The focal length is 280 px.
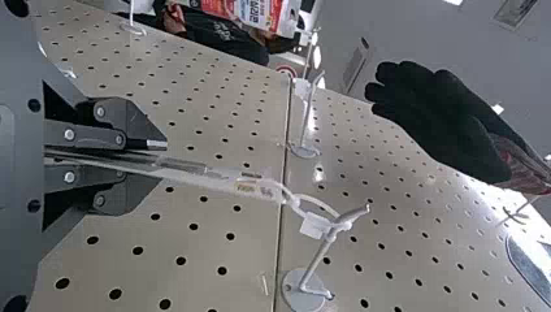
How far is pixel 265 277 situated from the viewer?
0.204 metres

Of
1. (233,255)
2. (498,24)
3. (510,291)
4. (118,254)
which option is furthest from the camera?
(498,24)

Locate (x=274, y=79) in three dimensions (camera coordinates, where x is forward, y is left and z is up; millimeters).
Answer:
(472, 9, 125)

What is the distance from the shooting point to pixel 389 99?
305mm

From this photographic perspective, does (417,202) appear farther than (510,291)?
Yes

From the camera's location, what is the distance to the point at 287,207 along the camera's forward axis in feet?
0.861

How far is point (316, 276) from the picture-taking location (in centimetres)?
21.7

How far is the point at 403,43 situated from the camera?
3.187 m

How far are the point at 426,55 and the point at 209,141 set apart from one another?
3.508 m

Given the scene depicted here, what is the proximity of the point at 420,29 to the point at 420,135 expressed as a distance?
10.945ft

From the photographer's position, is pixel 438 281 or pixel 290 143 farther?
pixel 290 143

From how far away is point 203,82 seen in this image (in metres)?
0.388

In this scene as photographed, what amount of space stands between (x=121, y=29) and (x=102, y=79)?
0.160m

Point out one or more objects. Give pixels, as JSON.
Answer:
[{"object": "white hook", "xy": [324, 241]}]

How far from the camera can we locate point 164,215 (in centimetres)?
21.4

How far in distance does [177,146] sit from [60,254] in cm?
13.0

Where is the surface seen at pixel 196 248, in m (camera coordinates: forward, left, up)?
(0.203, 0.060, -0.068)

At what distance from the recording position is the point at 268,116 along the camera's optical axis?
1.237 ft
